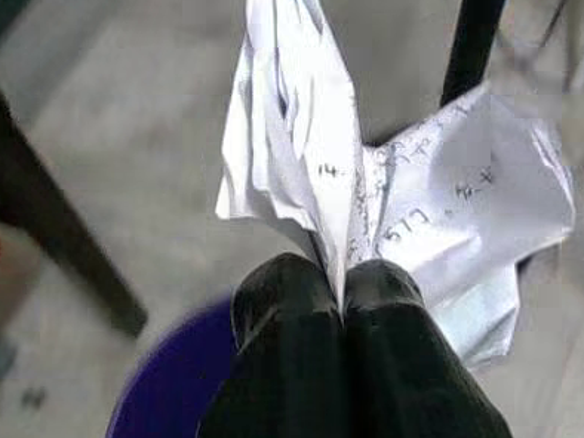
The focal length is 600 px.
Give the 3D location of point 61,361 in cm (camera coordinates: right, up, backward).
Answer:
(-29.3, -18.2, -75.4)

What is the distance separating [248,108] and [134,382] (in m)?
0.360

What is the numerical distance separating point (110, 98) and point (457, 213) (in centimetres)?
88.8

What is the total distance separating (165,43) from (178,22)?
0.048 metres

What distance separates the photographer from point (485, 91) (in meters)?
0.129

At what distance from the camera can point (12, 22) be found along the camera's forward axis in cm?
102.0

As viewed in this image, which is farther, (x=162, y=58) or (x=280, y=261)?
(x=162, y=58)

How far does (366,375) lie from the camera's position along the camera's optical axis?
66 mm

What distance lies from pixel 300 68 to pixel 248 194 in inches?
0.92

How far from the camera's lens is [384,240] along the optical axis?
4.95 inches

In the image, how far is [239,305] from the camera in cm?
8.2

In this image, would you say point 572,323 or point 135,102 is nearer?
point 572,323

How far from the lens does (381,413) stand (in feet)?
0.202

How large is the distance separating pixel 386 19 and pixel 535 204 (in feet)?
3.024

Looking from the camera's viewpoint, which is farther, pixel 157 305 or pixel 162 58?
pixel 162 58

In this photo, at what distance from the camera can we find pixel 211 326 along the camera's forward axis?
0.470 metres

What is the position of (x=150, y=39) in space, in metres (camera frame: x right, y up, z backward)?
(-0.229, 0.289, -0.993)

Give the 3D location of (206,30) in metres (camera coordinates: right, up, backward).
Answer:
(-0.138, 0.304, -0.996)

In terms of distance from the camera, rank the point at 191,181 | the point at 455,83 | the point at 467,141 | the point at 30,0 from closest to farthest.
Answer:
the point at 467,141, the point at 455,83, the point at 191,181, the point at 30,0

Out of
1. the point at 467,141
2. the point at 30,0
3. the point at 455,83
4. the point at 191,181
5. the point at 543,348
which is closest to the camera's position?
the point at 467,141

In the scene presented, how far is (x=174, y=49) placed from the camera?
3.212 ft

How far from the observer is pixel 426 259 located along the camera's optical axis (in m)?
0.128

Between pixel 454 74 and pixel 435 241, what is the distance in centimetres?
50.5
